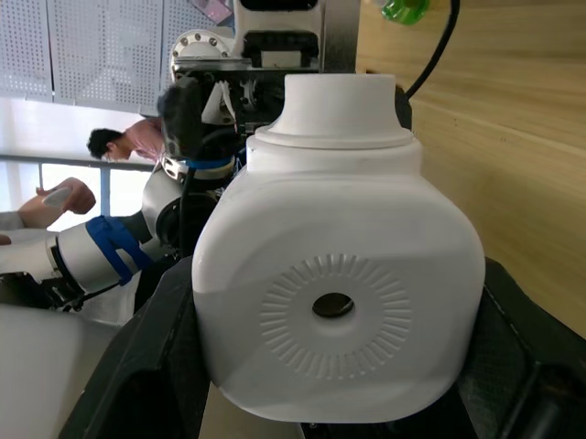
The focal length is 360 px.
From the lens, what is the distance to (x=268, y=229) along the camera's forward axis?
6.4 centimetres

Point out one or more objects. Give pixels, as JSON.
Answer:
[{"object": "person", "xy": [119, 142]}]

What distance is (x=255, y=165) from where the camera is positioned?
0.074 m

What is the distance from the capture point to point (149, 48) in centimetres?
131.1

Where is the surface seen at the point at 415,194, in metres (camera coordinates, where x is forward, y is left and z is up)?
(0.064, -0.022, 0.005)

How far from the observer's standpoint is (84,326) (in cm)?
25.9

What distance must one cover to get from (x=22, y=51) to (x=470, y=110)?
1.521 metres

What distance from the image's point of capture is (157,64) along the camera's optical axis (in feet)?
4.403

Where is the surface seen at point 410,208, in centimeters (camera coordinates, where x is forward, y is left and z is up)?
(6.3, -2.1, 0.3)

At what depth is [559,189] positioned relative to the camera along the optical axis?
8.81 inches

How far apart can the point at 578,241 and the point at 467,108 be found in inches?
5.17

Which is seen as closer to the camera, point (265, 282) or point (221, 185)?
point (265, 282)

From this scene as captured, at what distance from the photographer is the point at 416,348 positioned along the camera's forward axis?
74mm

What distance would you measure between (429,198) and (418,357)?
34 mm

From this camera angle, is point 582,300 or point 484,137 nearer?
point 582,300

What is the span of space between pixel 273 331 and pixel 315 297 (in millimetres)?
11

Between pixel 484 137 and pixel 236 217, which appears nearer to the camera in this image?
pixel 236 217

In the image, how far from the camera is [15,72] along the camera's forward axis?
4.075ft
